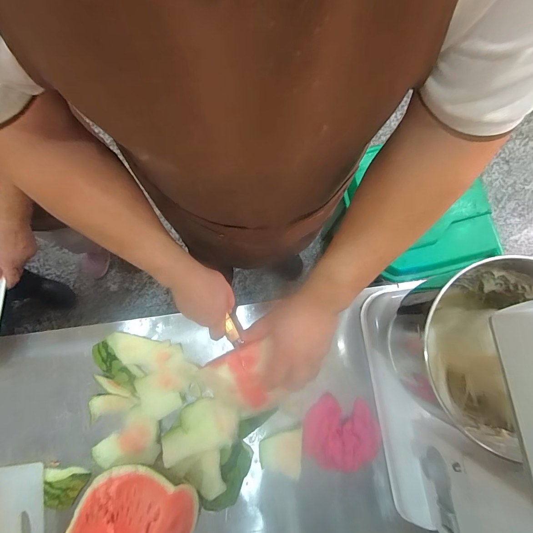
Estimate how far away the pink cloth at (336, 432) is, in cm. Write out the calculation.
Opposite edges: (328, 393), (328, 469)
Actual span: about 13.7 cm
Span in the image = 469 - 393 = 76 px
Focal length: about 300 px
Depth = focal length * actual span / span in the image = 300 * 13.7 / 76 = 54.1 cm
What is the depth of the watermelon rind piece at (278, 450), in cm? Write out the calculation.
Opposite edges: (296, 427), (296, 480)
Actual span: about 9.5 cm
Span in the image = 480 - 427 = 53 px
Depth = focal length * actual span / span in the image = 300 * 9.5 / 53 = 53.8 cm
